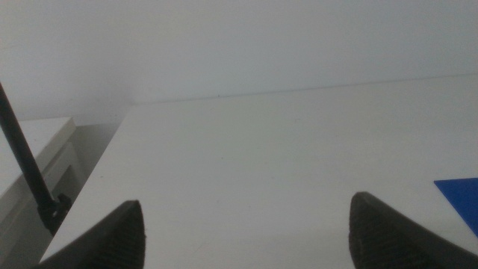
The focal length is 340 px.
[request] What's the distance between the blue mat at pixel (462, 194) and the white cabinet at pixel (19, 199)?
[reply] 52.6 cm
